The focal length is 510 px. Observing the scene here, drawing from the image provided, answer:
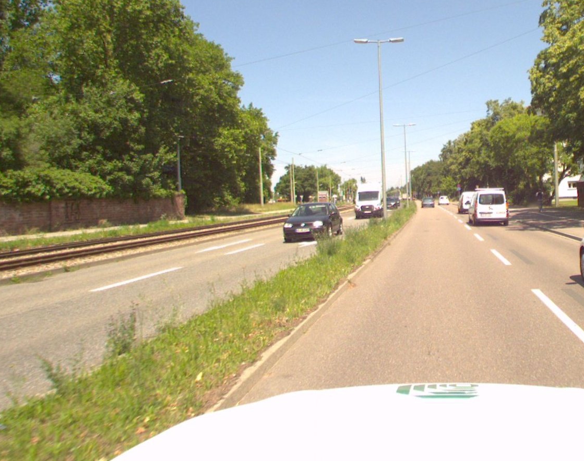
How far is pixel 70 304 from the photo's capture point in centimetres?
969

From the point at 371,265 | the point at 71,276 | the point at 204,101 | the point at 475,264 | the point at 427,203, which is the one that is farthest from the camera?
the point at 427,203

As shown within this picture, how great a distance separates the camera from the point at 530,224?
2246cm

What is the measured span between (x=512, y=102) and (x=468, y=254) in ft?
177

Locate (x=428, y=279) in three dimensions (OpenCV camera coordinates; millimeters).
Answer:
(2572, 912, 9179)

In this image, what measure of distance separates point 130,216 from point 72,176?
6.65 metres

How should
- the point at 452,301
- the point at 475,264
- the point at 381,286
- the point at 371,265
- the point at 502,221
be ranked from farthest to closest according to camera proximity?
the point at 502,221
the point at 371,265
the point at 475,264
the point at 381,286
the point at 452,301

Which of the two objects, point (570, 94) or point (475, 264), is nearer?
point (475, 264)

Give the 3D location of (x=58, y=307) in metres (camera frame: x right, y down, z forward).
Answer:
(-3.45, 1.16, 9.45)

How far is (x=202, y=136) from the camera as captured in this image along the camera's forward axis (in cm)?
5296

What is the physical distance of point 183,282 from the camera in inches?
432

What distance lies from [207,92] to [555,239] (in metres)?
39.1

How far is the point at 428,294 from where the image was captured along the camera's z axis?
25.0ft

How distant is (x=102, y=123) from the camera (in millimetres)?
38502

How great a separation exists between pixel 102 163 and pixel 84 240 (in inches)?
457

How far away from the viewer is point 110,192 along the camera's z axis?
38920 mm

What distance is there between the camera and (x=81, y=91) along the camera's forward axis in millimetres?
42752

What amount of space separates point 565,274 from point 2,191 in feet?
97.8

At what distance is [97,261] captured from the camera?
56.5ft

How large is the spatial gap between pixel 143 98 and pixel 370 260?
118 feet

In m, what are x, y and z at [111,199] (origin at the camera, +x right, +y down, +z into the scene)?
(-11.67, -2.26, 39.89)

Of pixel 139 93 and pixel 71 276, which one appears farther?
pixel 139 93

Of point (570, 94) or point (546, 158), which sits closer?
point (570, 94)
